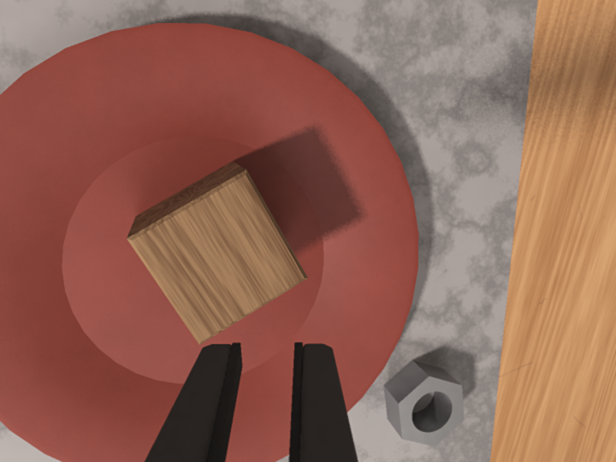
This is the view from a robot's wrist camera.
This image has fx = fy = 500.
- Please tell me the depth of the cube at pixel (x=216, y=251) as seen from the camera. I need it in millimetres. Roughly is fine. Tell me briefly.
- Around 193 millimeters.
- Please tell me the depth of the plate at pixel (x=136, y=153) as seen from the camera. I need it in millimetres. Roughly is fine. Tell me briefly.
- Around 227 millimeters.
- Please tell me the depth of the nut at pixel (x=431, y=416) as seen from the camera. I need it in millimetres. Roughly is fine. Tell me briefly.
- Around 292 millimeters.
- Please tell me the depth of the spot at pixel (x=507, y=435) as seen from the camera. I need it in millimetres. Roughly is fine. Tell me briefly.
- Around 322 millimeters.
